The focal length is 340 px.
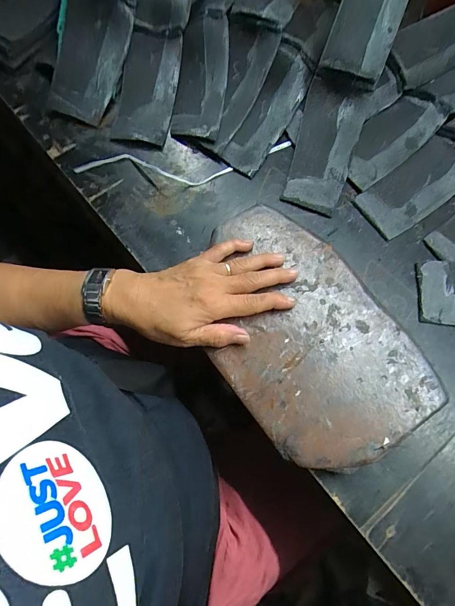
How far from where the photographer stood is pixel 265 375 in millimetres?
318

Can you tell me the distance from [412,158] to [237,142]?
217 mm

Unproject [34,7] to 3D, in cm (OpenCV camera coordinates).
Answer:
(-33.4, -51.1, 58.4)

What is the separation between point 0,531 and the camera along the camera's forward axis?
0.15 m

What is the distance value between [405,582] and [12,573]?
30.1 centimetres

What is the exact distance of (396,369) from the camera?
323mm

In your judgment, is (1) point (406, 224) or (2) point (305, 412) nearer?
(2) point (305, 412)

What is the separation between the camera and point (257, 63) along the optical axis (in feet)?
1.34

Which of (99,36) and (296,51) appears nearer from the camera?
(296,51)

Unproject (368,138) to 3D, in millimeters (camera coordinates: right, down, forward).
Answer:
(173, -203, 416)

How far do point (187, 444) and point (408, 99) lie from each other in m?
0.50

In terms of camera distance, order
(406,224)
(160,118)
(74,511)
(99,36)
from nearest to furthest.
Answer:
(74,511)
(406,224)
(160,118)
(99,36)

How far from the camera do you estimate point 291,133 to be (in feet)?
1.40

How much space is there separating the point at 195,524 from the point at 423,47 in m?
0.61

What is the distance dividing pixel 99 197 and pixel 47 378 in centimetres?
25.7

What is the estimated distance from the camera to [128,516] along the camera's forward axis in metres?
0.21

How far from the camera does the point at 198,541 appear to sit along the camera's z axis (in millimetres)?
312

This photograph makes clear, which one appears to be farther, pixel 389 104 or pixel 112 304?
pixel 389 104

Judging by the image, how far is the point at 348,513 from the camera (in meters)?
0.30

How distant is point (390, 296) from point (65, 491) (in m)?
0.34

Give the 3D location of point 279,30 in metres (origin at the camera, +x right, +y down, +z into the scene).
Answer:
(0.060, -0.318, 0.393)

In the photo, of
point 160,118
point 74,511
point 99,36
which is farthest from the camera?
point 99,36

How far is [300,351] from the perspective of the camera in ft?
1.07
